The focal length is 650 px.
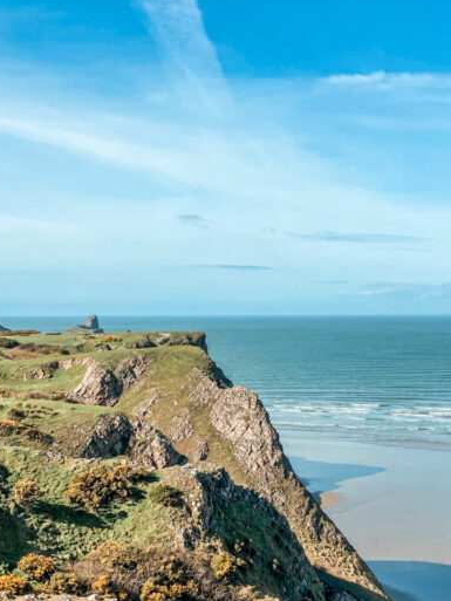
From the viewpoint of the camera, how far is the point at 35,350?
248 ft

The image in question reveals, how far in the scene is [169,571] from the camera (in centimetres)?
2439

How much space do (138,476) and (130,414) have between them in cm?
2339

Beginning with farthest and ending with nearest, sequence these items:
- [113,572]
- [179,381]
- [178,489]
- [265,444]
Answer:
[179,381] → [265,444] → [178,489] → [113,572]

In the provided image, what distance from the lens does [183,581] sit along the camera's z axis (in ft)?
79.3

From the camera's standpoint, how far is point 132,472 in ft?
96.3

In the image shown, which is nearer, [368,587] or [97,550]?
[97,550]

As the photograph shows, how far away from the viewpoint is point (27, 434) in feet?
129

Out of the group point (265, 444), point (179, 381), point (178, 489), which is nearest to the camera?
point (178, 489)

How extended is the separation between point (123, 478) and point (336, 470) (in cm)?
5380

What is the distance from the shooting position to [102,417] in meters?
40.7

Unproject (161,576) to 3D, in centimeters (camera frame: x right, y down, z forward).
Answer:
(-221, 995, 2406)

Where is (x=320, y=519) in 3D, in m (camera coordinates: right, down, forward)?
(5.77, 13.24, 39.10)

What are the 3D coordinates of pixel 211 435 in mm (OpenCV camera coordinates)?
(-866, 9863, 47932)

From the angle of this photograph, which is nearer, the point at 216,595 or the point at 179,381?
the point at 216,595

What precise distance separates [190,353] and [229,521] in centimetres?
3101

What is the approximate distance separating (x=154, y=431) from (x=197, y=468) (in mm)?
10849

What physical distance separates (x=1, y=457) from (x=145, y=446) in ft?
32.8

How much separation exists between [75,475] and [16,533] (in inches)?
154

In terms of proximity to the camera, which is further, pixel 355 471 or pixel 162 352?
pixel 355 471

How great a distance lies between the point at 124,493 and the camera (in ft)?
93.8

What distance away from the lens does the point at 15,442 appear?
38584mm

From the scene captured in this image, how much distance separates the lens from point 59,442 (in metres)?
39.1
